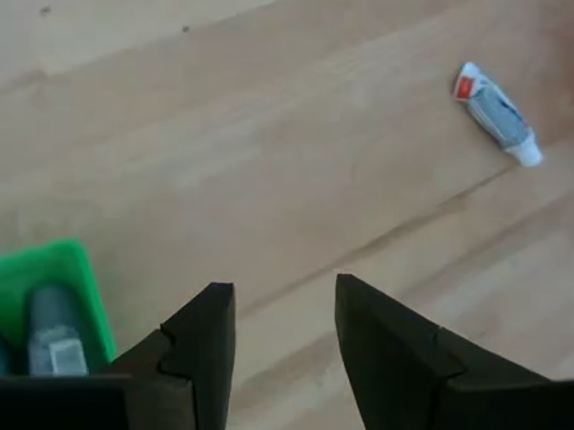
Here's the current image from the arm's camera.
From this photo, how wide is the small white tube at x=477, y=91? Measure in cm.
2.7cm.
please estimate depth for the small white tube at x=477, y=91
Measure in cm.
32.9cm.
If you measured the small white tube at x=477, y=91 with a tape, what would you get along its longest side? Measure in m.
0.100m.
